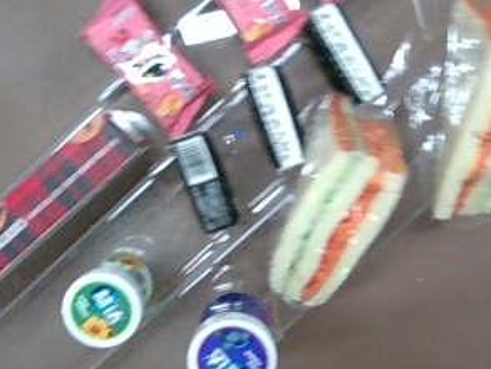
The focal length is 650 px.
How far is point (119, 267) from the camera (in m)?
0.481
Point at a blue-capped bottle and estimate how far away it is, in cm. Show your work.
Pixel: (232, 359)
Endpoints: (188, 348), (275, 348)
Apparent size = 275 - 188 = 87 px
Actual size: about 5.4 cm
Distance from the camera = focal length * actual size / apparent size = 650 * 5.4 / 87 = 40.3 cm
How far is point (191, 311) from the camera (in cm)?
62.4
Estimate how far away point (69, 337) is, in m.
0.624
